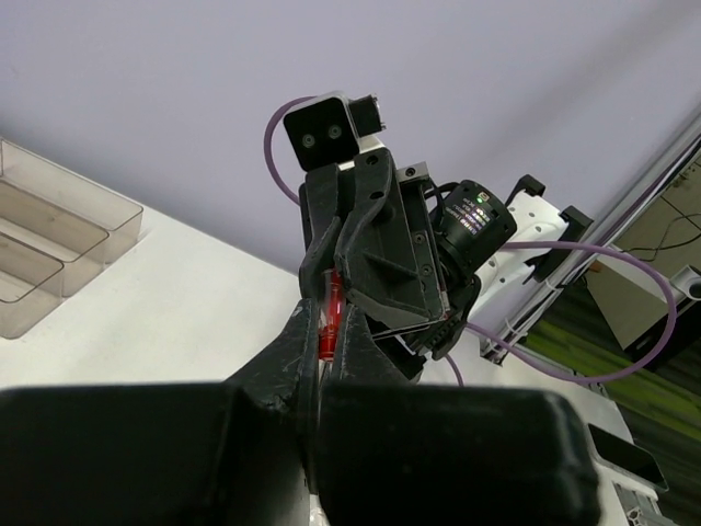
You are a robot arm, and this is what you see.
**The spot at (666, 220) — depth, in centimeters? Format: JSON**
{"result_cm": 286.7}

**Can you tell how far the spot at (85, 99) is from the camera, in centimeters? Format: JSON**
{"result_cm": 68.7}

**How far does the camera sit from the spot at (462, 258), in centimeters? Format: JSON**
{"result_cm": 30.3}

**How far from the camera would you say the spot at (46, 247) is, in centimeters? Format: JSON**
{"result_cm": 56.9}

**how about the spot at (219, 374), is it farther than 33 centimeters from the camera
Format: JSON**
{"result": true}

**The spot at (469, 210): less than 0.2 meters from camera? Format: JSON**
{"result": false}

